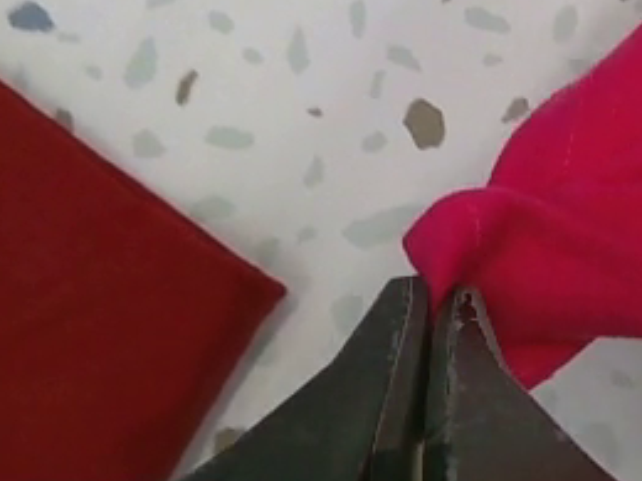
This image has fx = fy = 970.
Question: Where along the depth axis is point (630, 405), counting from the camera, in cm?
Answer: 30.6 cm

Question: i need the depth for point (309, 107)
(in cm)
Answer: 36.0 cm

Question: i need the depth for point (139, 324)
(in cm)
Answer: 33.8 cm

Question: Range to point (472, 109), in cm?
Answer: 33.8 cm

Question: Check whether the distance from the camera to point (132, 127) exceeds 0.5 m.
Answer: no

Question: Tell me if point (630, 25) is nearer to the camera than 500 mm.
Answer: yes

